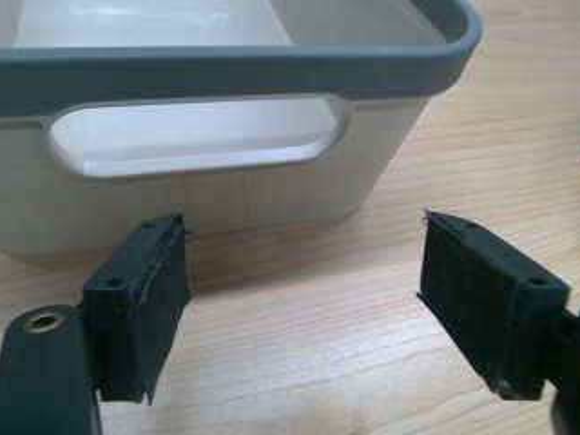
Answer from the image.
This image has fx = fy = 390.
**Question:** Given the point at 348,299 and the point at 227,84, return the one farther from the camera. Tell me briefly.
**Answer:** Farther: the point at 348,299

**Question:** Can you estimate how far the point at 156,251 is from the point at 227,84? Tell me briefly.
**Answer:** 5 centimetres or so.

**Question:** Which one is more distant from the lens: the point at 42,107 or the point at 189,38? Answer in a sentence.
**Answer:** The point at 189,38 is more distant.

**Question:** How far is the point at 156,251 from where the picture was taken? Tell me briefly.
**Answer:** 8 centimetres or so.

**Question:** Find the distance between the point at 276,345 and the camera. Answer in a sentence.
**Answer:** Its depth is about 14 centimetres.

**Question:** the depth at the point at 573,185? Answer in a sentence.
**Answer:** I'd say 24 centimetres.

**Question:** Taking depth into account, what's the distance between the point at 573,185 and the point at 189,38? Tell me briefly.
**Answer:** Roughly 26 centimetres in a straight line.

